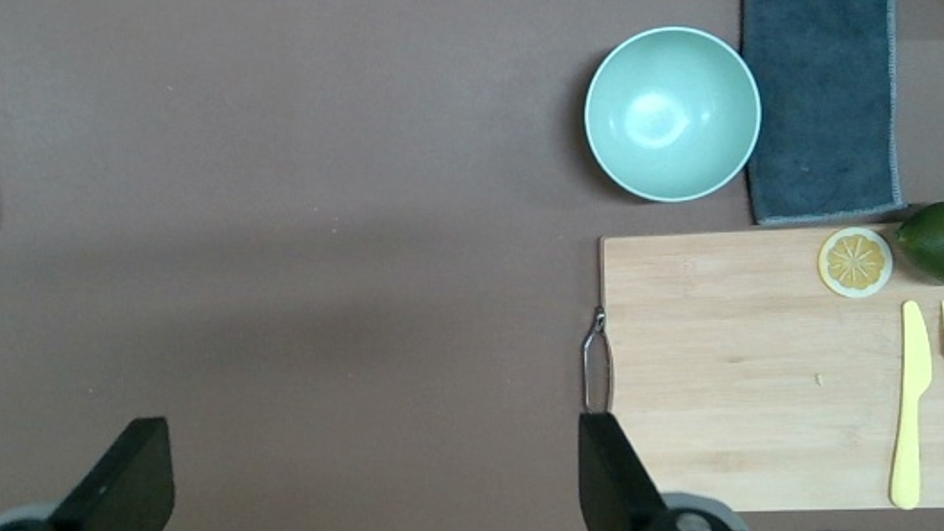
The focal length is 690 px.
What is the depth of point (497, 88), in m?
0.583
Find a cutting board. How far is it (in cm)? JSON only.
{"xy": [758, 396], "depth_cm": 56.9}
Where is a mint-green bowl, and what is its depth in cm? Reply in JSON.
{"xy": [674, 99], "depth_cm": 56.4}
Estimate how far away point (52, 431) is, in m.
0.610
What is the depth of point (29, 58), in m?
0.599
